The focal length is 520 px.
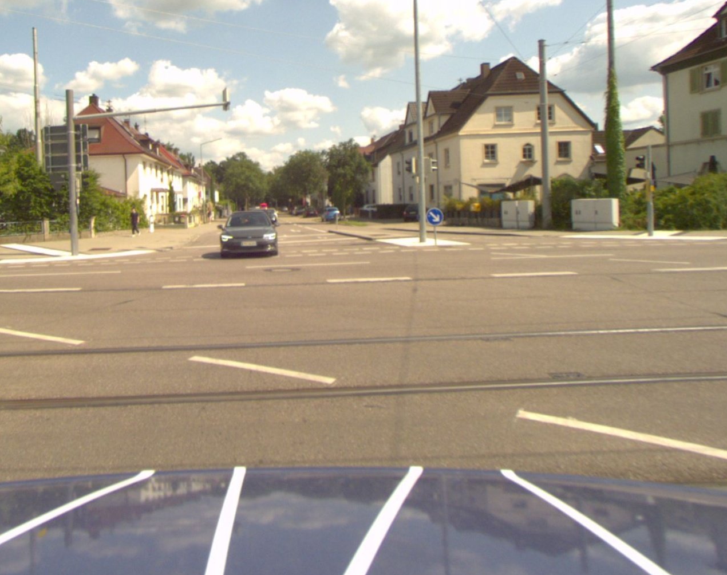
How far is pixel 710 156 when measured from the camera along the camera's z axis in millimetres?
38689

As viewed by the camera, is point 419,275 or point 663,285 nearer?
point 663,285

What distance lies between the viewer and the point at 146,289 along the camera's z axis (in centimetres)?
944

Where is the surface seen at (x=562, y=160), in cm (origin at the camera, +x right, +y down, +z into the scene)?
(1517, -1038, 4558)

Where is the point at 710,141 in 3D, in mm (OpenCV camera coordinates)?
(21309, -9677, 38512)

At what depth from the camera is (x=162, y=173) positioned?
48020mm

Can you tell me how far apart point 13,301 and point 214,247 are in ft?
49.9

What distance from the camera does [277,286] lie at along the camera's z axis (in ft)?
30.8

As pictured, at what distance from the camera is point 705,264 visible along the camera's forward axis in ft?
40.4

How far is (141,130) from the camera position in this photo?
57212 millimetres

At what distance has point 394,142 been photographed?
72008 millimetres

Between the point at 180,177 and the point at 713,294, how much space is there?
59.1 m

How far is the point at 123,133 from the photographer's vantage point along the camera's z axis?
3886 cm

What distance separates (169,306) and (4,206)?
2092 centimetres

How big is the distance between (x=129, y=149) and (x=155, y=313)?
1418 inches

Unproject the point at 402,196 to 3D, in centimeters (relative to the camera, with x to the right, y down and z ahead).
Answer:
(387, -1067, 6236)

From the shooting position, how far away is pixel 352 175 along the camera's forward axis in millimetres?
50975

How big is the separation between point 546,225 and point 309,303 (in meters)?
22.9

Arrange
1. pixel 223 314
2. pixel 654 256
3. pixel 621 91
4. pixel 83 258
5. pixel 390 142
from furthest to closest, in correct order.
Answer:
pixel 390 142
pixel 621 91
pixel 83 258
pixel 654 256
pixel 223 314

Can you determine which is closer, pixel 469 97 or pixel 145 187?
pixel 145 187

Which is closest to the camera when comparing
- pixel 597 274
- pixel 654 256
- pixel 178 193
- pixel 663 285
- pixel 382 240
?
pixel 663 285

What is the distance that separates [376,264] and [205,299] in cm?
555

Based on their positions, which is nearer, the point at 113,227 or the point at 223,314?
the point at 223,314
